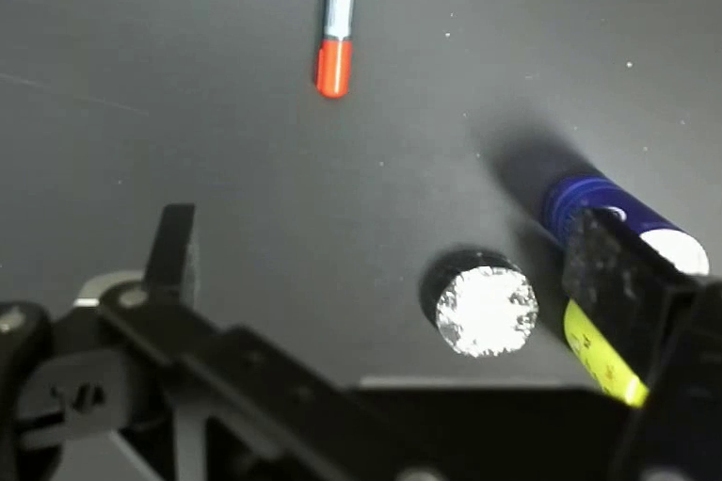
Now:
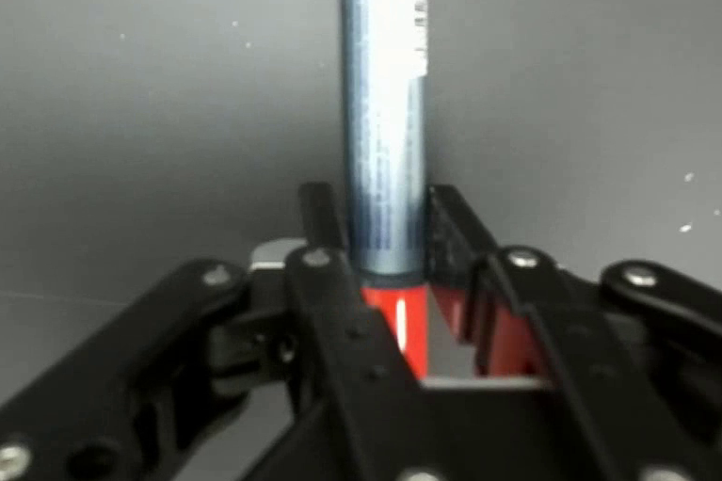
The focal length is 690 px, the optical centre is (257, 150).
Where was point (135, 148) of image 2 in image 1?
out of view
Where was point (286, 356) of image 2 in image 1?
on the gripper
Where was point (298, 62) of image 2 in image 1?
out of view
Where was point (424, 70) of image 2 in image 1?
out of view
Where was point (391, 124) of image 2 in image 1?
out of view
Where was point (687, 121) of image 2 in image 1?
out of view
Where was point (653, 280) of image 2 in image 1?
on the gripper
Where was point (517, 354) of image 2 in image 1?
on the gripper
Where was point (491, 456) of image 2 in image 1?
on the gripper
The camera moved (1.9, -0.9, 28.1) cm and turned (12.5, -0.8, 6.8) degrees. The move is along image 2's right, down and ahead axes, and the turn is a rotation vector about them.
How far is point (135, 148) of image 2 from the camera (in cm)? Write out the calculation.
Match in image 1: out of view, so can't triangulate
Depth by eye ≈ 18.2 cm
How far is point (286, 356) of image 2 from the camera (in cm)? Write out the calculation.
Match in image 1: it moves with the camera, so can't triangulate
Depth by eye ≈ 12.1 cm
